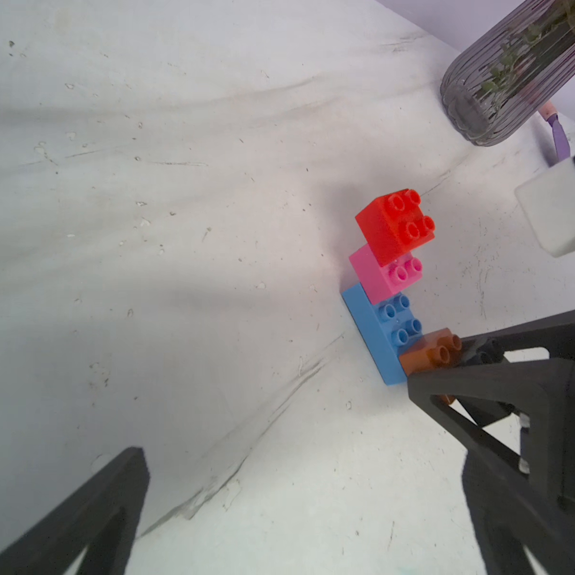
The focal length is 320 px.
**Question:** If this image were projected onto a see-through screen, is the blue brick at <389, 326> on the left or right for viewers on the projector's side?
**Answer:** right

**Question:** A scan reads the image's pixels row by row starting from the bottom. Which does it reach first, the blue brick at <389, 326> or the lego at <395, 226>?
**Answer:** the blue brick

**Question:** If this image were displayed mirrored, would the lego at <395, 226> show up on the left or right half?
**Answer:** left

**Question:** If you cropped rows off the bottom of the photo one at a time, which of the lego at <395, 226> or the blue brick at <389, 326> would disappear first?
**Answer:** the blue brick

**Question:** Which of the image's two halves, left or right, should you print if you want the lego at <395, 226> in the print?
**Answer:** right

